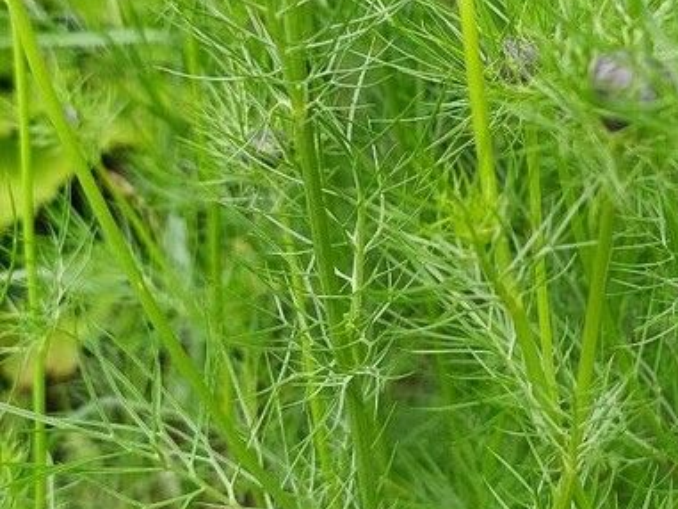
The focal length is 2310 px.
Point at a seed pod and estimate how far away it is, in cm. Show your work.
Pixel: (618, 84)
Edges: (607, 54), (627, 123)
Size in pixels = sqrt((627 - 607)^2 + (123 - 54)^2) = 72 px
Physical size ≈ 1.4 cm
Depth = focal length * physical size / size in pixels = 2310 * 1.4 / 72 = 44.9 cm
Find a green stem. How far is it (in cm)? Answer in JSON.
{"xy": [472, 38], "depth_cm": 47.1}
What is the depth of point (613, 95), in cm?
43.3
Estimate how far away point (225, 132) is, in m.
0.606
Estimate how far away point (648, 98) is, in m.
0.434
